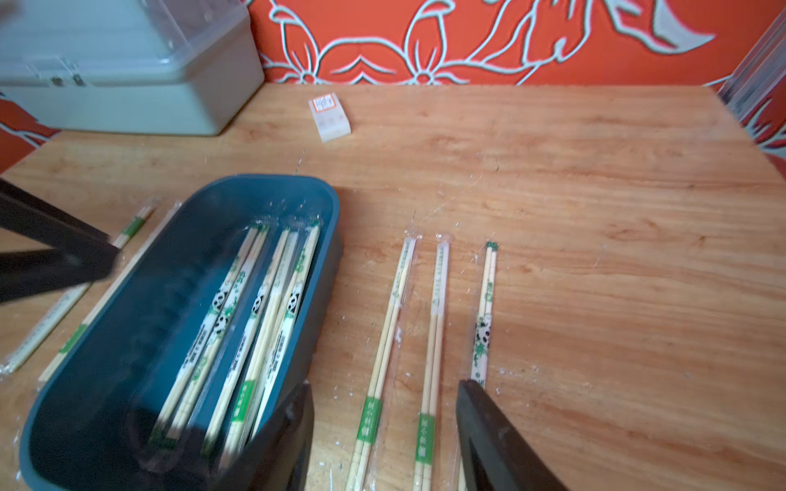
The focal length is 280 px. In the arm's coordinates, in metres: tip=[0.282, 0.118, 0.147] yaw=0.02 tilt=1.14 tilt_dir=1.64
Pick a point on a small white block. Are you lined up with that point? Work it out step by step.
Small white block: at (328, 115)
Spot straight below the gripper: (406, 438)
Gap right in the image ≈ -0.109 m
Gap up in the image ≈ 0.404 m
Image right, in the arm's axes = (cos(yaw), sin(yaw)) = (cos(0.02), sin(0.02)) = (1.000, 0.020)
Image up, in the arm's axes = (-sin(yaw), cos(yaw)) = (-0.020, 1.000)
Move = gap right × image right + gap up × image up = -0.109 × (1.000, 0.020) + 0.404 × (-0.020, 1.000) = (-0.117, 0.402) m
Goal = tip + move = (0.282, 0.118) + (-0.117, 0.402) = (0.165, 0.520) m
Distance to move = √((-0.117)² + 0.402²) = 0.419 m
Lined up (within 0.02 m)? 0.419 ≥ 0.02, so no
